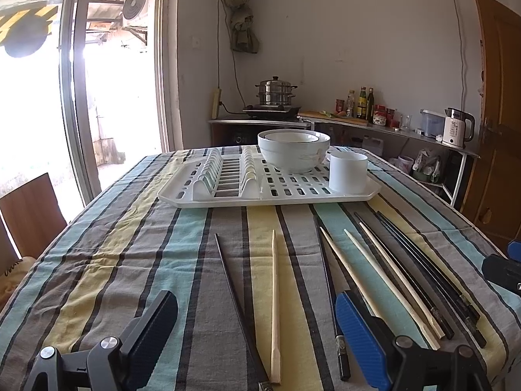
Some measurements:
Teleop here, how wide is the white bowl at pixel (293, 152) so I can set the jaws? No need to be exact. Reply in plain English. Answer: I'd put it at 0.13 m.
ok so the white cup and the white bowl at pixel (293, 152), which one is further away from the camera in this shot
Reply in plain English. Answer: The white bowl, it's more distant.
How far are the white bowl at pixel (293, 152) and the white dish rack at pixel (222, 171) from each other? No need to be exact. Reply in plain English. Answer: 0.16 m
